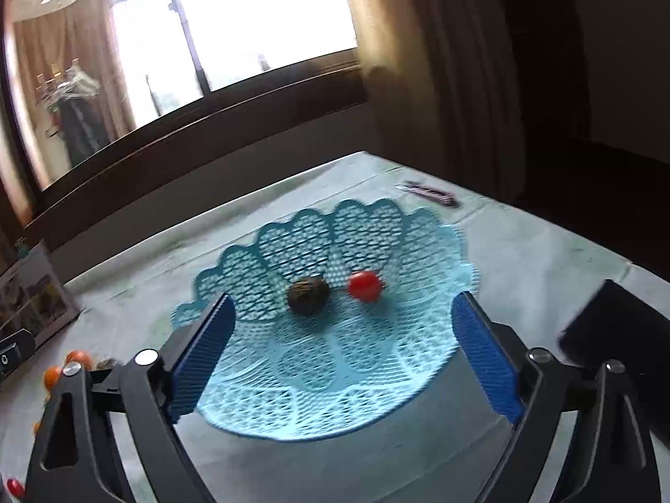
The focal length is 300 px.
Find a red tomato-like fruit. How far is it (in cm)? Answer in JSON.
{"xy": [363, 286], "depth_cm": 22.3}
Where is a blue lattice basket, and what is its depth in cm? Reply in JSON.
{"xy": [289, 377], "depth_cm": 18.7}
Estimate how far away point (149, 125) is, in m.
0.71
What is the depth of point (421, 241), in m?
0.22
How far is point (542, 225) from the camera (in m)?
0.24
